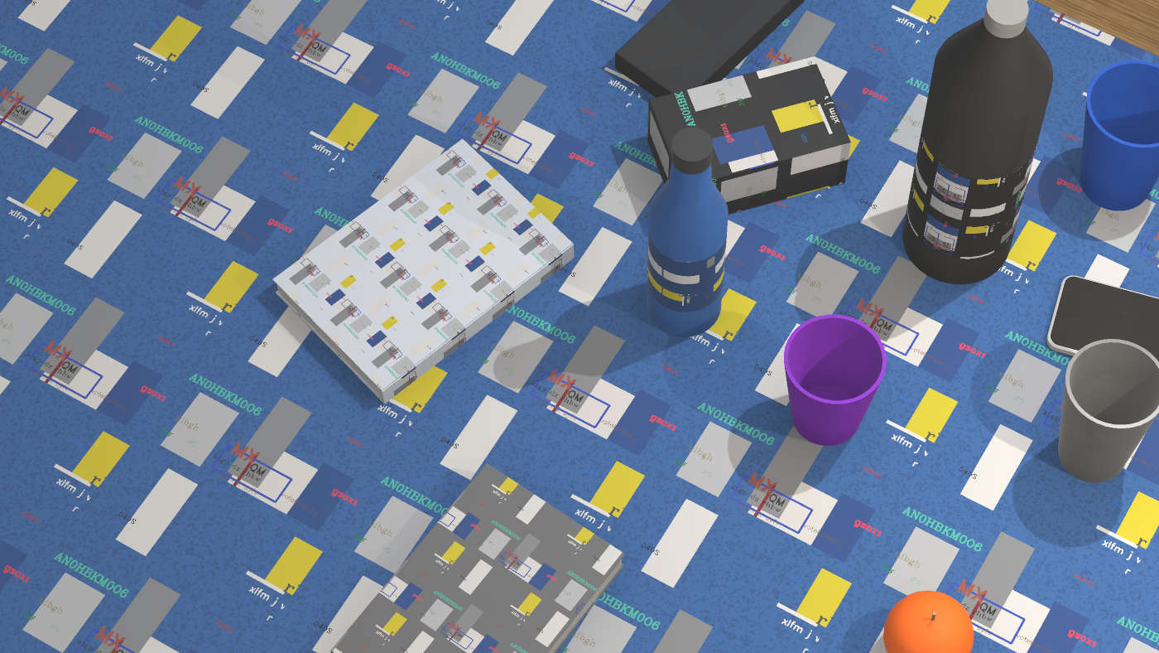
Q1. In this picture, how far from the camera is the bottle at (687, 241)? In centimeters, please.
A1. Approximately 197 cm.

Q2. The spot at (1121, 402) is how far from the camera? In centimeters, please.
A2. Approximately 201 cm.

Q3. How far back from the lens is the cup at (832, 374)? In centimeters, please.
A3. Approximately 205 cm.

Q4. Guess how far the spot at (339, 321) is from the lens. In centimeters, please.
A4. Approximately 208 cm.

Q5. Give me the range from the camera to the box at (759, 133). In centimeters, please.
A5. Approximately 211 cm.

